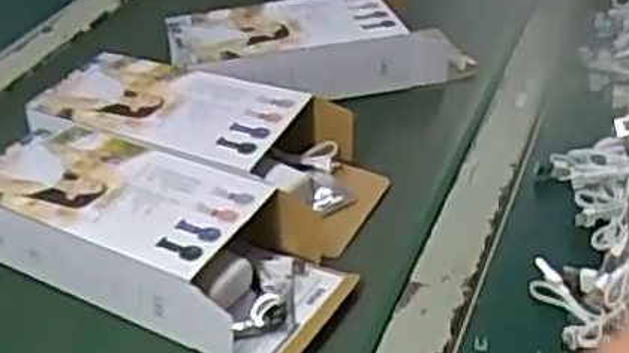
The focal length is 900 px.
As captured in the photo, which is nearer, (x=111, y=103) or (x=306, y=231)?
(x=306, y=231)

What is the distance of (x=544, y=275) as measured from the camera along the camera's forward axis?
544 mm

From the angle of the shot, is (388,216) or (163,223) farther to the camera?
(388,216)

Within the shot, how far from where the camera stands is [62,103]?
65.7 cm

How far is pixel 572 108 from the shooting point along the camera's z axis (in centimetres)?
68.0

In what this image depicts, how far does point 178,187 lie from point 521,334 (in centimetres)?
23.1

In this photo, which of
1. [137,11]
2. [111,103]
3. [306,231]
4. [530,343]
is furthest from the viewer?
[137,11]

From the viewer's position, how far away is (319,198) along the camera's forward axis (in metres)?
0.639

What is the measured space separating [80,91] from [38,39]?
19.9 centimetres

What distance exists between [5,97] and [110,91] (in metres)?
0.142

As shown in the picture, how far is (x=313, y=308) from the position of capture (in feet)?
1.776

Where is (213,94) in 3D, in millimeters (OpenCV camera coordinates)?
(-73, -59, 649)

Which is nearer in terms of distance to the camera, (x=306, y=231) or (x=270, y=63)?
(x=306, y=231)

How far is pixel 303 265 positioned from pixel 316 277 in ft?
0.038

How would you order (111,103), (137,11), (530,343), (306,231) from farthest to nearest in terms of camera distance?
(137,11) > (111,103) > (306,231) > (530,343)

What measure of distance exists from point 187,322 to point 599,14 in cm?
48.9

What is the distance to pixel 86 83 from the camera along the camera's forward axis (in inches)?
26.81

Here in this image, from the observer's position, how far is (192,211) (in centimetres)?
55.4

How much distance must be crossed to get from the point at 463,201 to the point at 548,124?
3.80 inches

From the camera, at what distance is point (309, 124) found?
2.116 feet

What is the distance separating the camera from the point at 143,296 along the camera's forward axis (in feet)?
1.734

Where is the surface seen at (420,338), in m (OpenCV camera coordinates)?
(0.062, 0.095, 0.523)

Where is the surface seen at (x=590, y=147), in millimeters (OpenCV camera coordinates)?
(196, -21, 637)
